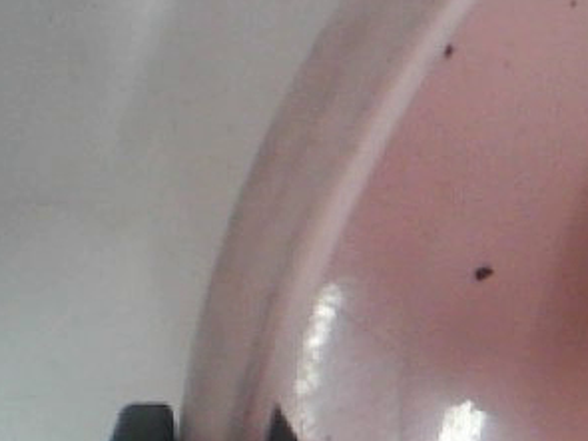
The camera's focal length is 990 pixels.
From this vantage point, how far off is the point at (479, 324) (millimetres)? 143
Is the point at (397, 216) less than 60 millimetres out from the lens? no
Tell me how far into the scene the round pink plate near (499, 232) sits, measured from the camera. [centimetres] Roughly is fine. 14
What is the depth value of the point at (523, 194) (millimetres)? 139
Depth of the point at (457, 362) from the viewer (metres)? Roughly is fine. 0.14
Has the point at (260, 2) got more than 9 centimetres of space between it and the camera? yes
